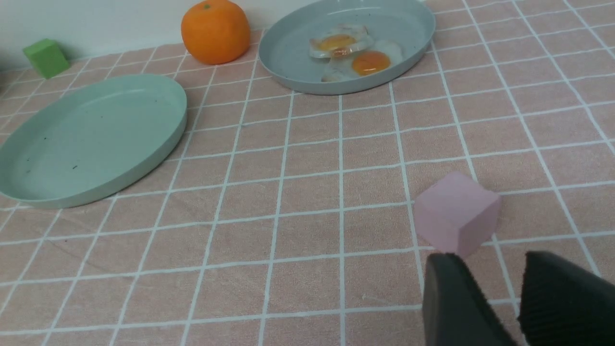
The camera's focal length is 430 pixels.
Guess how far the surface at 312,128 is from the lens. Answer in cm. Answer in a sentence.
From the viewpoint of this photo, the surface at 312,128 is 39.0cm away.
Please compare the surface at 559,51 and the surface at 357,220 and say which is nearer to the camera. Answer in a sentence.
Of the surface at 559,51 and the surface at 357,220, the one in front from the camera's view is the surface at 357,220.
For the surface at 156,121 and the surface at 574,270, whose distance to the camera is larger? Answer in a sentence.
Between the surface at 156,121 and the surface at 574,270, the one lying at greater depth is the surface at 156,121.
